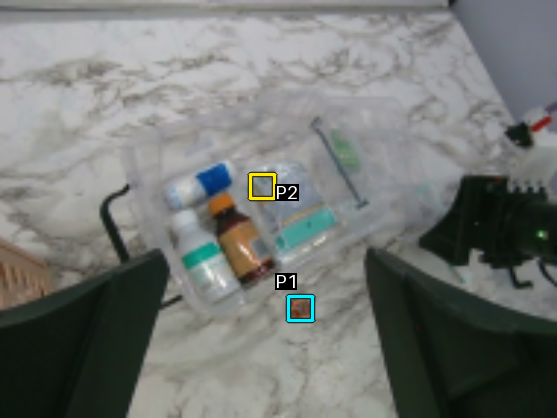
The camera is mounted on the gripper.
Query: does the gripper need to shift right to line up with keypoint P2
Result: No
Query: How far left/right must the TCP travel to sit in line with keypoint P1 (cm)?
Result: Right by 3 cm
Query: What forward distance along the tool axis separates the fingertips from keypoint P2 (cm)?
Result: 19 cm
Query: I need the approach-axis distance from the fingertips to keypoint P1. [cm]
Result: 9 cm
